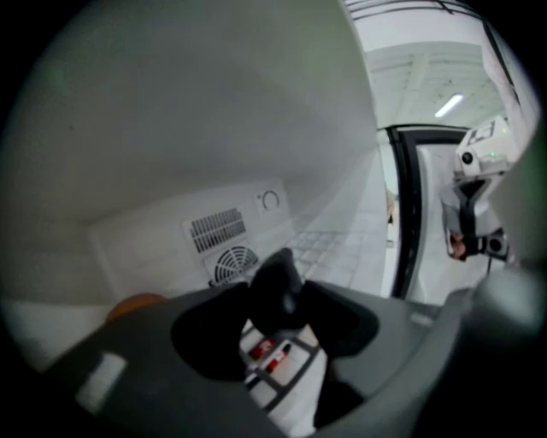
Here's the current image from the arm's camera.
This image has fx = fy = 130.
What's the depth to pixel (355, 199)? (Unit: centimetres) About 20.5 centimetres from the camera.
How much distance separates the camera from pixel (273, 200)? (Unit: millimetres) 271 millimetres or so.
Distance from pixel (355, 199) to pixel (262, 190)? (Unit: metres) 0.174 metres or so.
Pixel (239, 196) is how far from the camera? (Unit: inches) 8.6 inches, roughly.
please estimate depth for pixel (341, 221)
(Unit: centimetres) Approximately 23.3 centimetres.
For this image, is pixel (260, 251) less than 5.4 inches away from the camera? No
